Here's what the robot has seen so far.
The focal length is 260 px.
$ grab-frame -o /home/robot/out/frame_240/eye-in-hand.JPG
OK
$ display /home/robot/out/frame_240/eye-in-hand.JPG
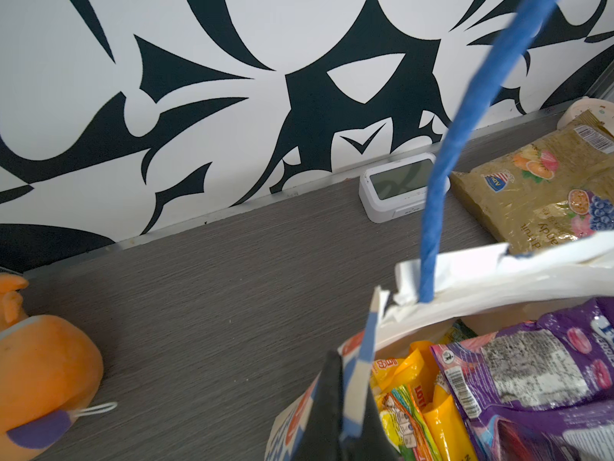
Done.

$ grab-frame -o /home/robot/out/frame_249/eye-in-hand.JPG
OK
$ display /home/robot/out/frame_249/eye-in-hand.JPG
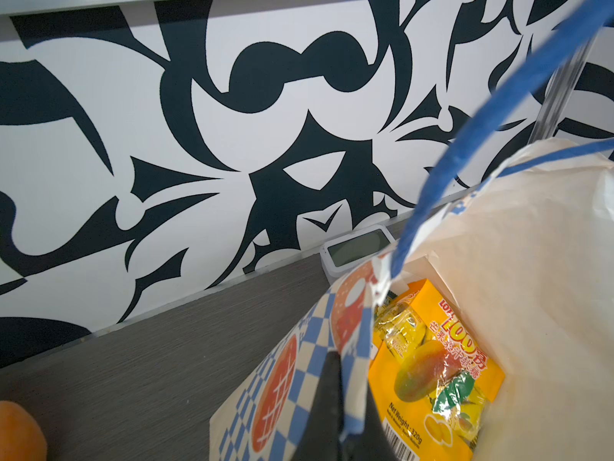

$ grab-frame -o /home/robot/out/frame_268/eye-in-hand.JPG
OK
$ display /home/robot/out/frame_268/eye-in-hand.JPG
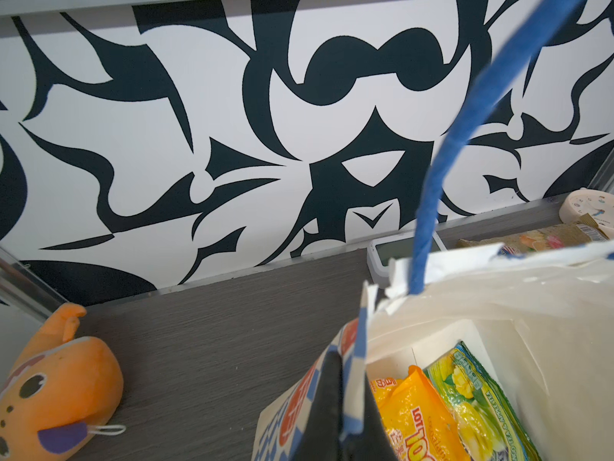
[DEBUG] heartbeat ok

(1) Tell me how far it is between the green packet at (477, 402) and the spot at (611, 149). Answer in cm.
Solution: Roughly 73.3cm
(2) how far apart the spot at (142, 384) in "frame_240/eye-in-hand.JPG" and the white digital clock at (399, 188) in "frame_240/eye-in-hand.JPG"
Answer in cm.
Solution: Roughly 41.9cm
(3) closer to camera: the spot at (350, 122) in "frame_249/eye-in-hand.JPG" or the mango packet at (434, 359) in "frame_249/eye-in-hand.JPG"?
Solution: The mango packet at (434, 359) in "frame_249/eye-in-hand.JPG"
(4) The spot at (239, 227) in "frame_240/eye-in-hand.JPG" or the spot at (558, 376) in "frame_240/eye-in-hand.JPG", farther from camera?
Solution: The spot at (239, 227) in "frame_240/eye-in-hand.JPG"
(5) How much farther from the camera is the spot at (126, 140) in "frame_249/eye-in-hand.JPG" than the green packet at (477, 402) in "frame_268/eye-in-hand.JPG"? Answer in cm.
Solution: 11.4cm
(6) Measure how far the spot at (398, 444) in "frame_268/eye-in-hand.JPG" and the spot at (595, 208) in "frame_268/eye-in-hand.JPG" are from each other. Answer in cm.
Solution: Roughly 64.2cm
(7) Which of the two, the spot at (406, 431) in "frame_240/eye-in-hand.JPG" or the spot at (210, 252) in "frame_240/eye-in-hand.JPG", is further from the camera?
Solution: The spot at (210, 252) in "frame_240/eye-in-hand.JPG"
